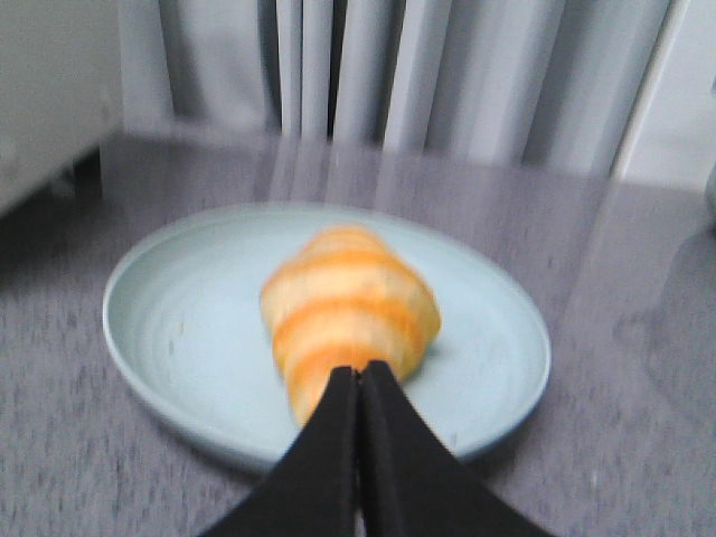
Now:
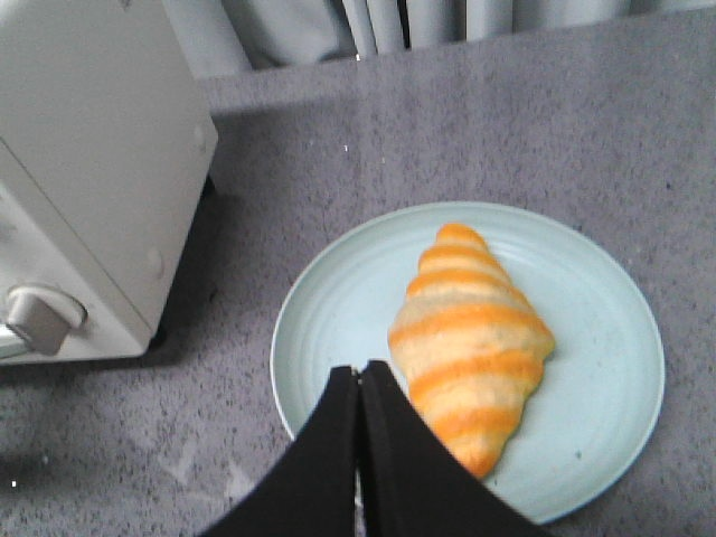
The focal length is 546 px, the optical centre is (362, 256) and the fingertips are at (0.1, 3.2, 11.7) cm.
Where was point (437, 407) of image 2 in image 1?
[306, 342]
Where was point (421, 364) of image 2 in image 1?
[295, 301]
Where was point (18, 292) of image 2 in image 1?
out of view
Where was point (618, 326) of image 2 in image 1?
[504, 338]
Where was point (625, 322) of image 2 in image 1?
[512, 336]
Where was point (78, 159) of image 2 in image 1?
out of view
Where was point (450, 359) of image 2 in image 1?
[329, 297]
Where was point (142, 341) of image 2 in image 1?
out of view
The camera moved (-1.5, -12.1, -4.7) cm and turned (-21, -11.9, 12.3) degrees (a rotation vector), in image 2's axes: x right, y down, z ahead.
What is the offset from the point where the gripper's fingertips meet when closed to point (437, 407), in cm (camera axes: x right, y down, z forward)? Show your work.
Same point in image 1: (306, 342)
Lens distortion: small
With the camera's turn undone = (306, 342) rotated by (21, 11.9, -12.3) degrees = (418, 138)
Parallax in y = 138 − 407 = -269 px
Pixels from centre = 138 − 256 = -118 px
Depth = (focal length × move down − pixels from centre × move ahead) / parallax = (546 × (-12.1) − (-118) × (-4.7)) / (-269) = (-6606.6 − 554.6) / (-269) = -7161.2 / (-269) = 26.6 cm
Right of the camera = (x − centre x) × depth / focal length = (437 − 362) × 26.6 / 546 = 3.7 cm
Down from the camera = (y − centre y) × depth / focal length = (407 − 256) × 26.6 / 546 = 7.4 cm
Offset = (right, down, depth) − fingertips = (3.7, 7.4, 26.6) − (0.1, 3.2, 11.7) = (3.6, 4.2, 14.9) cm
Would the fingertips close on that exact spot? no
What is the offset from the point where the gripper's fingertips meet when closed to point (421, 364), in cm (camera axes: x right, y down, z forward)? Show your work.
Same point in image 1: (295, 301)
Lens distortion: small
With the camera's turn undone = (295, 301) rotated by (21, 11.9, -12.3) degrees = (398, 99)
Parallax in y = 99 − 364 = -265 px
Pixels from centre = 99 − 256 = -157 px
Depth = (focal length × move down − pixels from centre × move ahead) / parallax = (546 × (-12.1) − (-157) × (-4.7)) / (-265) = (-6606.6 − 737.9) / (-265) = -7344.5 / (-265) = 27.7 cm
Right of the camera = (x − centre x) × depth / focal length = (421 − 362) × 27.7 / 546 = 3.0 cm
Down from the camera = (y − centre y) × depth / focal length = (364 − 256) × 27.7 / 546 = 5.5 cm
Offset = (right, down, depth) − fingertips = (3.0, 5.5, 27.7) − (0.1, 3.2, 11.7) = (2.9, 2.3, 16.0) cm
Would the fingertips close on that exact spot? no
